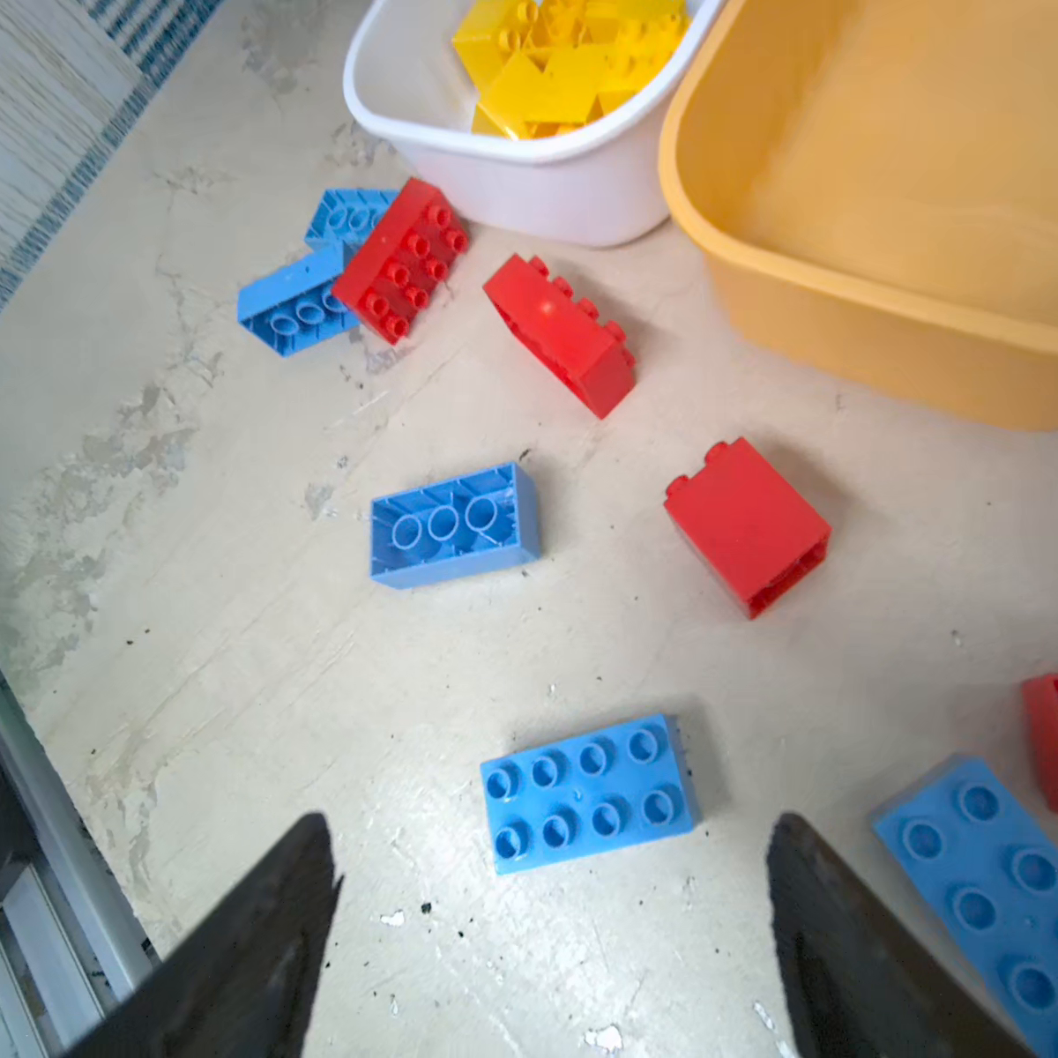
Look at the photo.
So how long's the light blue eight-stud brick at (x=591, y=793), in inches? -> ~2.6 in
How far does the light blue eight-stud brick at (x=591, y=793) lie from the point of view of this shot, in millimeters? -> ~185 mm
